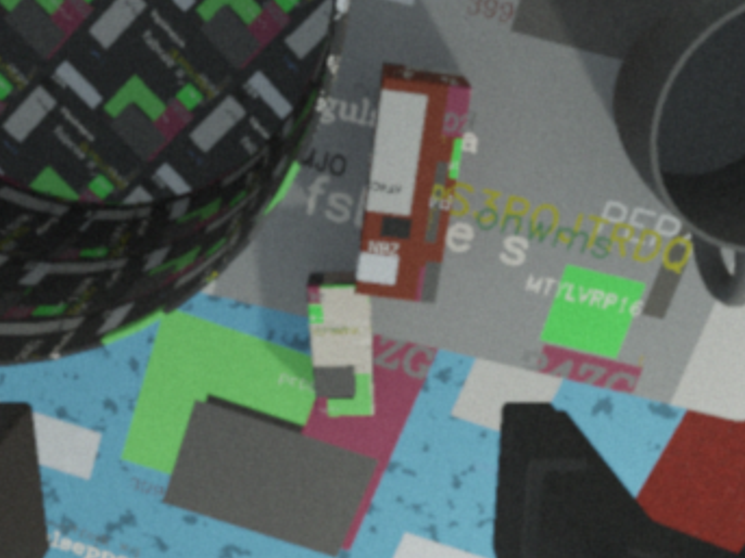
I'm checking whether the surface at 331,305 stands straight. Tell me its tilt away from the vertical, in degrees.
90
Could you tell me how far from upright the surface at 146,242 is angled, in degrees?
5
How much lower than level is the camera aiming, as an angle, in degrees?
71
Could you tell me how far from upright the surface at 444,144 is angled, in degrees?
90
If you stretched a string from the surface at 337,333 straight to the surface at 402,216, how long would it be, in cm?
6.8
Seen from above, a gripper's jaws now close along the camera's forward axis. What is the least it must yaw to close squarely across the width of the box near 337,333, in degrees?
88
